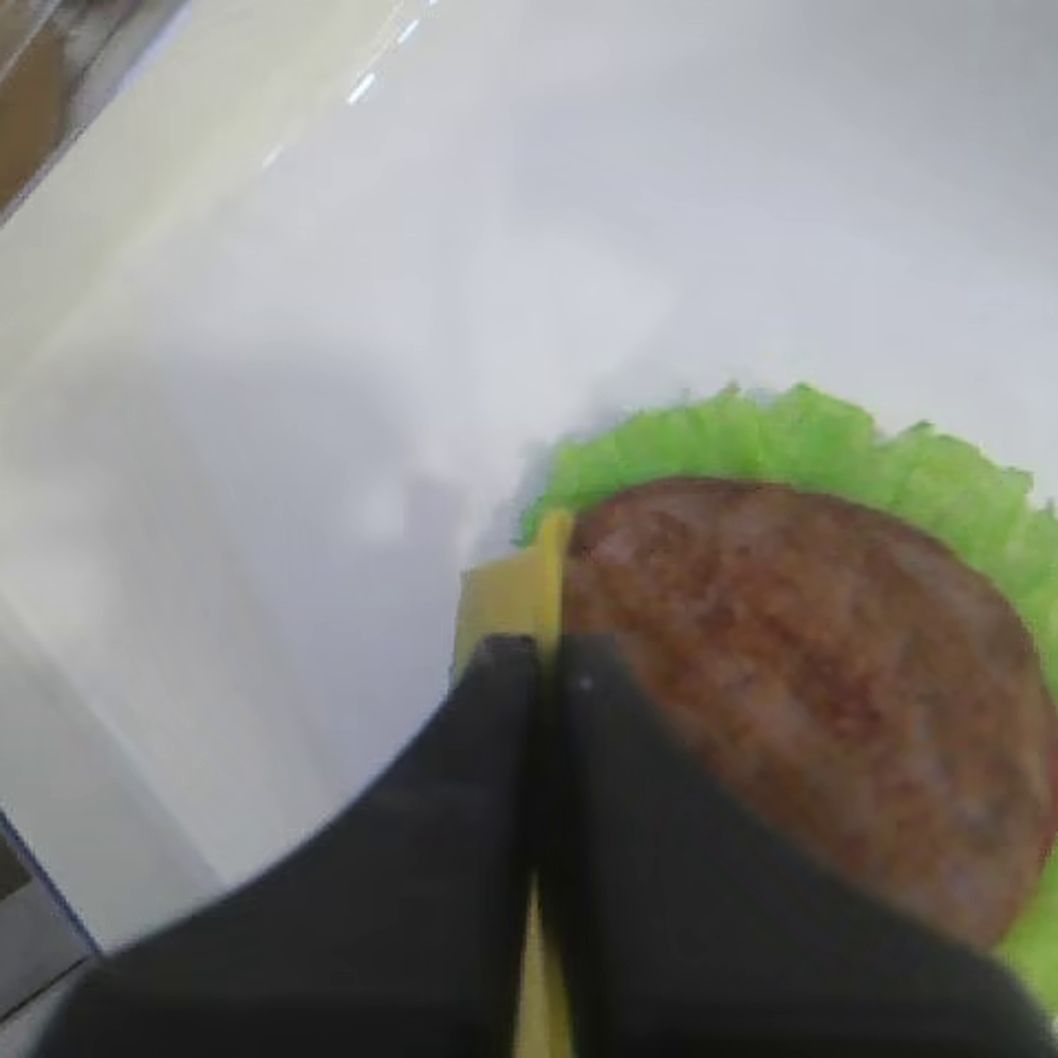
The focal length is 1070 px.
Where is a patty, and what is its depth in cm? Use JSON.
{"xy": [856, 682], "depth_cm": 16.4}
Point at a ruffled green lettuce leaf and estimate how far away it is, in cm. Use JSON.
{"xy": [805, 439], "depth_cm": 19.3}
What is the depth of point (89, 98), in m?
0.241
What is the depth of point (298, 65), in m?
0.245
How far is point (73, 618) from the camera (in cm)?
24.5
